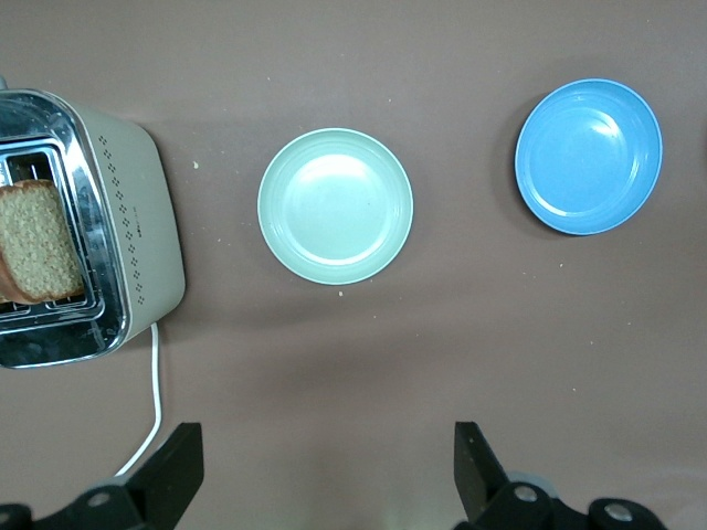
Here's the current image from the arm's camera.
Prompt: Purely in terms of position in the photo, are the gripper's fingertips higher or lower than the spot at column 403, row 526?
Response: Higher.

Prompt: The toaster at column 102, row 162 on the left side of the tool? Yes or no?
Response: Yes.

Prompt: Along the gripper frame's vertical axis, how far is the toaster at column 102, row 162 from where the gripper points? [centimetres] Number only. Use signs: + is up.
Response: 14.1

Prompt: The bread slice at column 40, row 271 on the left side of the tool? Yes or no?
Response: Yes.

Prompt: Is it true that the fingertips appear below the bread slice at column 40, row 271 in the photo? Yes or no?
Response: Yes.

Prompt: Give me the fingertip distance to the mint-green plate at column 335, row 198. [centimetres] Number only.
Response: 43.2

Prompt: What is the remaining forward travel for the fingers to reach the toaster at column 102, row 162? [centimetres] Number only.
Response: 24.4

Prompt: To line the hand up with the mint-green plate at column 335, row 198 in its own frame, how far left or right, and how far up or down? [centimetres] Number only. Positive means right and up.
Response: [-1.9, 12.1]

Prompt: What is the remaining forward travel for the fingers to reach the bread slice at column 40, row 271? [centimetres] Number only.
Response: 20.9

